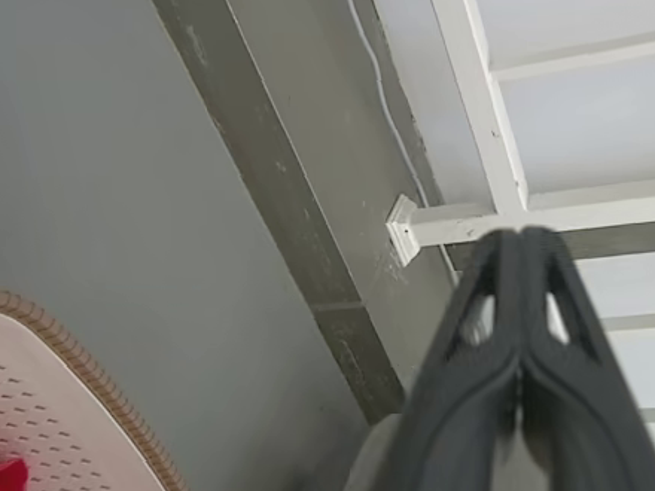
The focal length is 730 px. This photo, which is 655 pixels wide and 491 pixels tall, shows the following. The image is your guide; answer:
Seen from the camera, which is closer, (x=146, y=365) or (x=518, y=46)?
(x=146, y=365)

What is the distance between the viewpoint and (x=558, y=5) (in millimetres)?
927

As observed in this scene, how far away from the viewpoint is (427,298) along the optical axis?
1.024m

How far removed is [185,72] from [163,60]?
3.0 centimetres

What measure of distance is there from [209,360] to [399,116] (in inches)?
17.21

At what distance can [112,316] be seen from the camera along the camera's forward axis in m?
0.640

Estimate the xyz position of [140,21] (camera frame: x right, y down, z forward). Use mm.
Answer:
(-164, -202, 693)

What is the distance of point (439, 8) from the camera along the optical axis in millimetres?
739

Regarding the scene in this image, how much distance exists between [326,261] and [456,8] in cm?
30.8

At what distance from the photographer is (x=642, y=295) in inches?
42.95

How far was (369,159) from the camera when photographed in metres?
0.905

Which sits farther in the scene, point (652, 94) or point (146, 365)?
point (652, 94)

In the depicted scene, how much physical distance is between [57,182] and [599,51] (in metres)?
0.512

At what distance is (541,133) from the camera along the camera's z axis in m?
1.048

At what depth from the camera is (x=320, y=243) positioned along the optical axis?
32.22 inches

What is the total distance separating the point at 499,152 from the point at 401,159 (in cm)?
20.0

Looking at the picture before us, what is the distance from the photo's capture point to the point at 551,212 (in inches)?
33.16

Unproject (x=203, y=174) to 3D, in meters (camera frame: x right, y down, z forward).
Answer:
(-0.117, -0.070, 0.749)

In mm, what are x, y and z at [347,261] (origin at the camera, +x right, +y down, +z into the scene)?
(24, 17, 833)

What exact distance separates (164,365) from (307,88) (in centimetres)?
31.5
